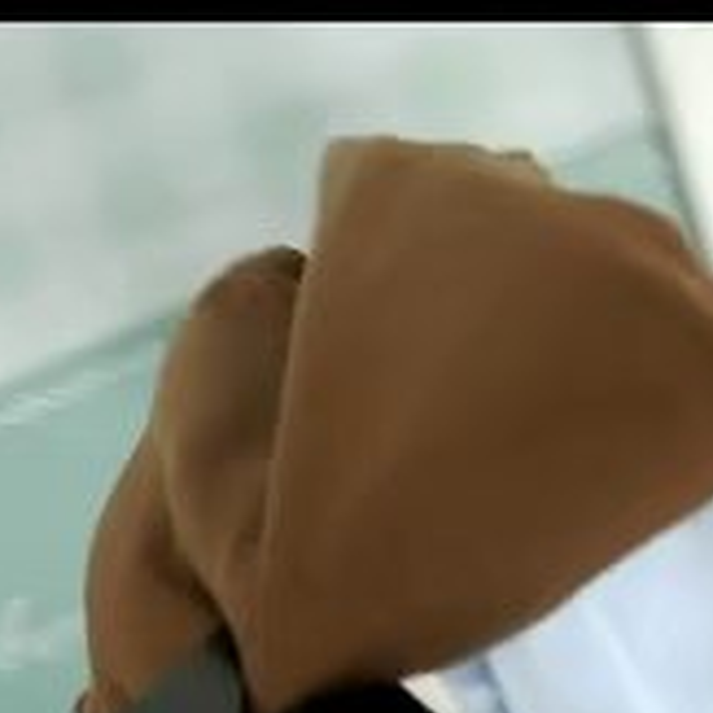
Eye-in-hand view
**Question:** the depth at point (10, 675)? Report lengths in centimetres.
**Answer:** It's 53 cm away.

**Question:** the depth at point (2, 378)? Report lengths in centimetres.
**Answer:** It's 53 cm away.

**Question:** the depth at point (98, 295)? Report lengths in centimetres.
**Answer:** It's 53 cm away.

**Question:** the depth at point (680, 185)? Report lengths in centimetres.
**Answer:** It's 53 cm away.

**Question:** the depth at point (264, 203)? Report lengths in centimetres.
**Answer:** It's 53 cm away.

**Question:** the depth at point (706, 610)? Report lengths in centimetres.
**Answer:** It's 52 cm away.

